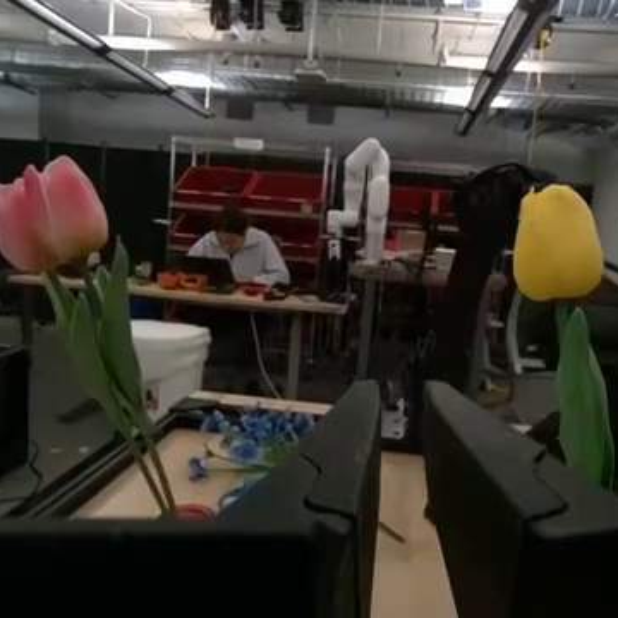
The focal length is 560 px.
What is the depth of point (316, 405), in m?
0.945
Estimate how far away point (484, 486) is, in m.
0.071
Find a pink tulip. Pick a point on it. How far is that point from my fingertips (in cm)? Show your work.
Where the fingertips would meet: pixel (408, 410), depth ~ 11.0 cm
Pink tulip: pixel (47, 213), depth ~ 25.6 cm
Ahead = object depth - fingertip depth = 25.6 - 11.0 = 14.6 cm
Right of the fingertips ~ -15.4 cm
Down from the fingertips ~ -6.5 cm
Total distance = sqrt(ahead**2 + right**2 + down**2) = sqrt(14.6**2 + (-15.4)**2 + (-6.5)**2) = 22.2 cm
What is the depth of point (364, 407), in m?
0.090
